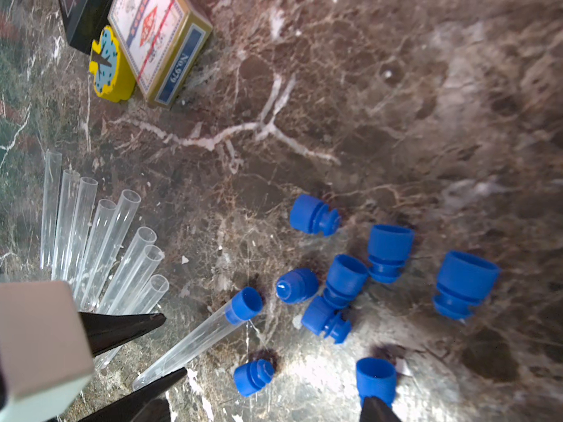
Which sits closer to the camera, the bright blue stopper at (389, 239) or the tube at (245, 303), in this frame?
The bright blue stopper.
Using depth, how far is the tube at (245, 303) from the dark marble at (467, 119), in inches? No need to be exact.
5 inches.
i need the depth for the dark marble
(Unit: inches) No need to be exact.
4 inches.
